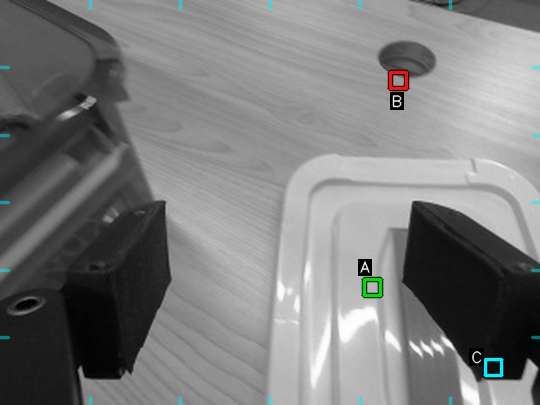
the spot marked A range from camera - 22 cm
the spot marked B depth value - 32 cm
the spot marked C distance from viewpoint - 7 cm
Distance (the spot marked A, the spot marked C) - 15 cm
